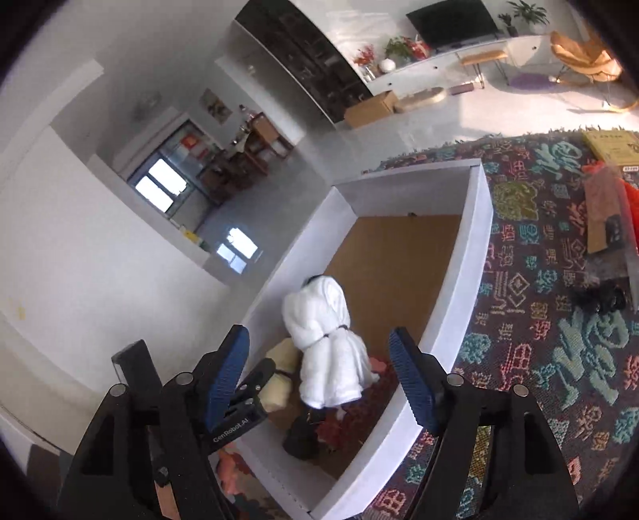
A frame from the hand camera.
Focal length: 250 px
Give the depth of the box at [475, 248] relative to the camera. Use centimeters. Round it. About 24 cm.
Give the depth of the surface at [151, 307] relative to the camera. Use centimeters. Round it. About 151 cm.
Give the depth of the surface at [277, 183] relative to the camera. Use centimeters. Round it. About 318 cm.
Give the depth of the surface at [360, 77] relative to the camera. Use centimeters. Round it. About 225 cm.
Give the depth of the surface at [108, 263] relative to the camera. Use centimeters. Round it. About 126 cm.
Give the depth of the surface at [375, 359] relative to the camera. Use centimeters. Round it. About 30 cm.
